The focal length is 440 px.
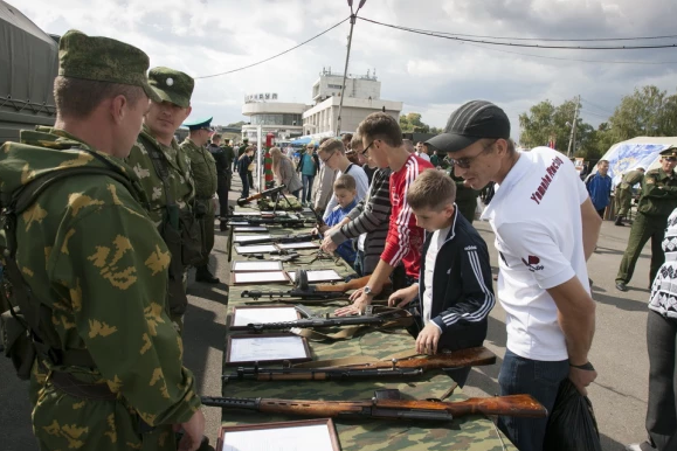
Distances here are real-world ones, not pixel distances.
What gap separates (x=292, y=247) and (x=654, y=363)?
290 cm

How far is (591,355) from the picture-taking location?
419 cm

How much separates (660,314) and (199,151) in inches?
196

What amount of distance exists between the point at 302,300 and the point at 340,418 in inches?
49.3

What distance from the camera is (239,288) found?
2.96 m

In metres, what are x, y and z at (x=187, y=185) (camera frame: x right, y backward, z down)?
(-1.07, -3.07, -0.29)

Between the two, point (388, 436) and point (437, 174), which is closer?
point (388, 436)

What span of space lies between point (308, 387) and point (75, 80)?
137cm

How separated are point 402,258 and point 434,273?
0.68m

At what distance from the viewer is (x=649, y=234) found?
6.28 metres

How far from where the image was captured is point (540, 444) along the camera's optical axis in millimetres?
1728

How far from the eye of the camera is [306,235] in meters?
4.75

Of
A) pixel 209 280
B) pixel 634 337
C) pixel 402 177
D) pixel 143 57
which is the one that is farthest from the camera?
pixel 209 280

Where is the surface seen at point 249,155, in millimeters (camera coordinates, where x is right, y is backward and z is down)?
(-3192, -15607, -2493)

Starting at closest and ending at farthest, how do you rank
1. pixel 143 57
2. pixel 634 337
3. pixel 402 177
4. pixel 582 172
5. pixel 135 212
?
pixel 135 212, pixel 143 57, pixel 402 177, pixel 634 337, pixel 582 172

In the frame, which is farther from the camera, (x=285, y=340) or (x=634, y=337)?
(x=634, y=337)

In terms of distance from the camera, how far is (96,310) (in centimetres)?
110

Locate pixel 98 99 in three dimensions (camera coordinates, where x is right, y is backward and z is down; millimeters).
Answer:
(-720, -1300, -377)

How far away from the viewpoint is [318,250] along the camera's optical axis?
13.0 ft

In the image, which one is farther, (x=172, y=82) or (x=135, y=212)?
(x=172, y=82)

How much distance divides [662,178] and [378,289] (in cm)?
582

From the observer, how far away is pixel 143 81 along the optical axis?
1.39 metres

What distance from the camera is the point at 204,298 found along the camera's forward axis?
5484 mm
